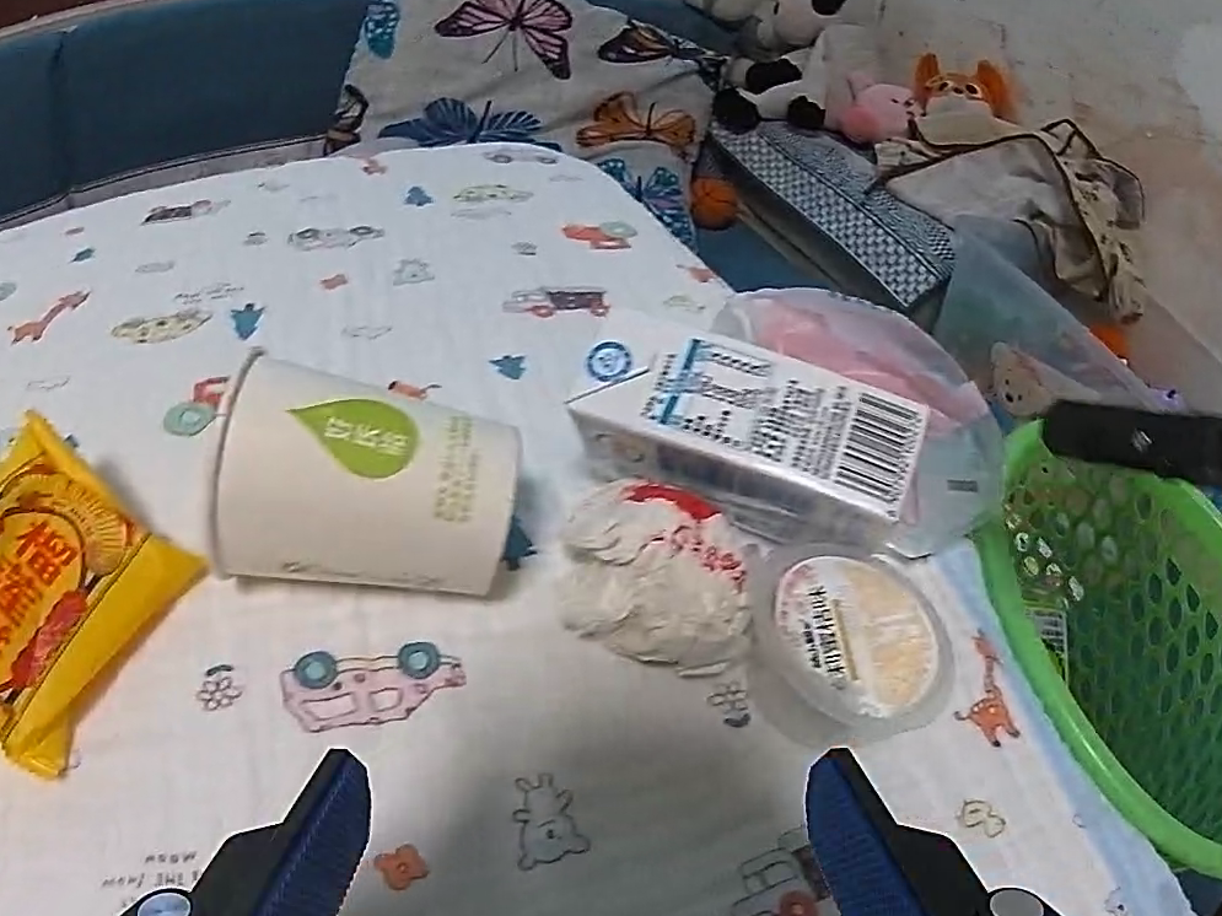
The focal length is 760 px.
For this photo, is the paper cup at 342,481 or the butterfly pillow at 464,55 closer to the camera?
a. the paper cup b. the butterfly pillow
a.
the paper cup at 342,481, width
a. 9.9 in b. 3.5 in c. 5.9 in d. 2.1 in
d.
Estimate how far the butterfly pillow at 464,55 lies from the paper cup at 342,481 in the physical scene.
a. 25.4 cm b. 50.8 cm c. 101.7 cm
c.
